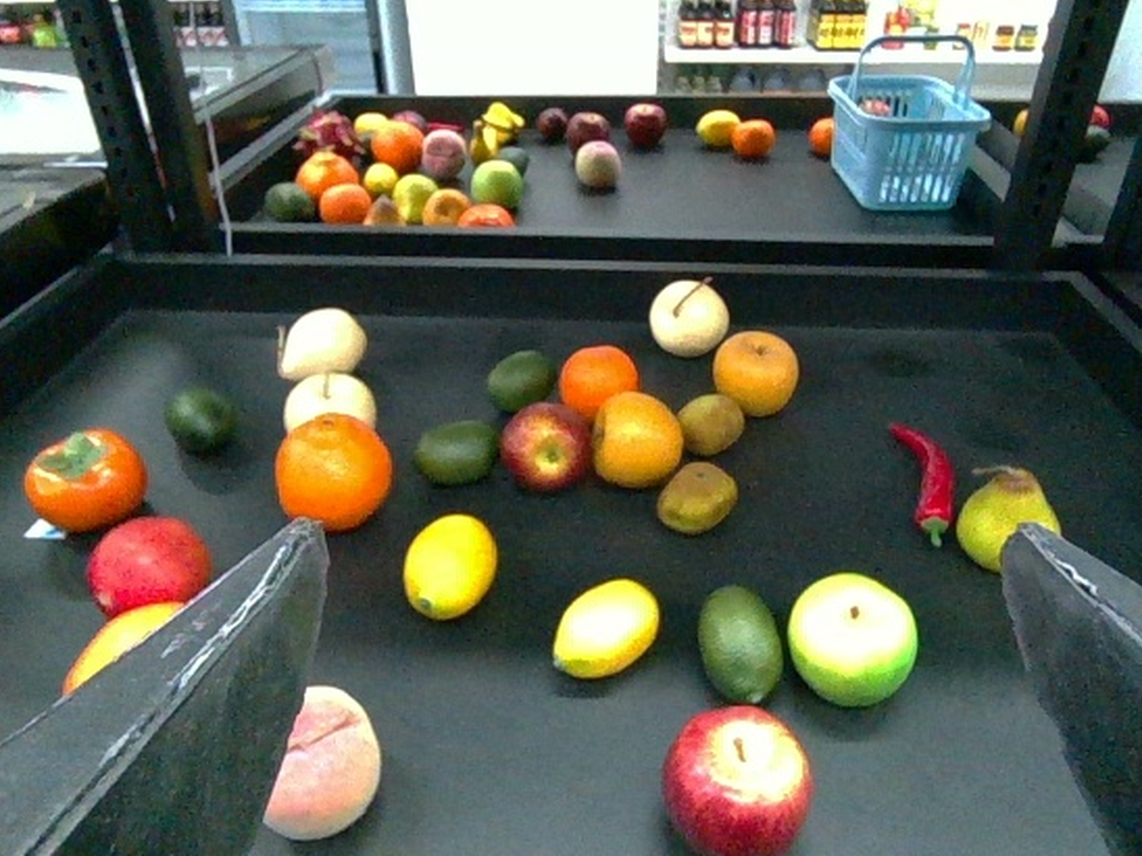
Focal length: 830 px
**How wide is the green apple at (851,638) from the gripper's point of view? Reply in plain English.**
To grasp the green apple at (851,638), the gripper must open about 86 mm.

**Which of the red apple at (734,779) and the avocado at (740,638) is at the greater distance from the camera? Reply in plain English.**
Measured from the camera, the farther of the red apple at (734,779) and the avocado at (740,638) is the avocado.

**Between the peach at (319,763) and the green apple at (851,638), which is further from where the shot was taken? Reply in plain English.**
Between the green apple at (851,638) and the peach at (319,763), the more distant from the lens is the green apple.

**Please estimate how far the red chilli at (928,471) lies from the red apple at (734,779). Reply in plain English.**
The distance separating the red chilli at (928,471) and the red apple at (734,779) is roughly 386 mm.

